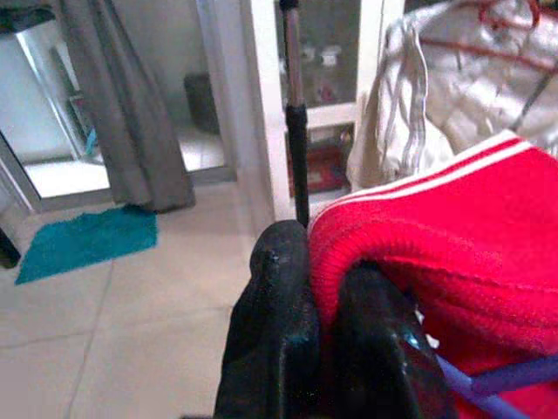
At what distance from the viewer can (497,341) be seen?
7.2cm

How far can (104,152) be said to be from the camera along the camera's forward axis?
1.267 metres

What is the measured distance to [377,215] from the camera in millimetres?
73

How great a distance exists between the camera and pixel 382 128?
60.5cm

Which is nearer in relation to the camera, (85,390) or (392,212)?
(392,212)

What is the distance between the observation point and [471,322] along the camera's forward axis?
0.069 metres

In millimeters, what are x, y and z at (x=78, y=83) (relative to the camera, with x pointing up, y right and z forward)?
(395, -646, 1107)

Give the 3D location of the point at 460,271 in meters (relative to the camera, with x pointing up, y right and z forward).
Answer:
(-0.011, 0.032, 0.065)

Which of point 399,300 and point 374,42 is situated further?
point 374,42

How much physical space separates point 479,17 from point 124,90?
3.382 feet

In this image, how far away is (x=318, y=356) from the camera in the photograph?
2.37 inches

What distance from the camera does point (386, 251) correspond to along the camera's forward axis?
6.6cm

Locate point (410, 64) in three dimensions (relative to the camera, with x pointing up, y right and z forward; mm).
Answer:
(230, 197, 563)

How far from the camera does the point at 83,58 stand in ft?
3.523

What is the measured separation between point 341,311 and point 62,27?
1.309 meters

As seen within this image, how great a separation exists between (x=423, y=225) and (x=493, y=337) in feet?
0.088

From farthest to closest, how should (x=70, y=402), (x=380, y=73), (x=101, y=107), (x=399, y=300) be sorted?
1. (x=101, y=107)
2. (x=70, y=402)
3. (x=380, y=73)
4. (x=399, y=300)

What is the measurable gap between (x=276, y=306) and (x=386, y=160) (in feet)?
1.898

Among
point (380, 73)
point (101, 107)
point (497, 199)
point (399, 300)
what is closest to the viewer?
point (399, 300)

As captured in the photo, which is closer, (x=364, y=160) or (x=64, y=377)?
(x=364, y=160)

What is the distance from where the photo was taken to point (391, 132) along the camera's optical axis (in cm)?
59.2

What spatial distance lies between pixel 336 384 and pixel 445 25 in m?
0.610
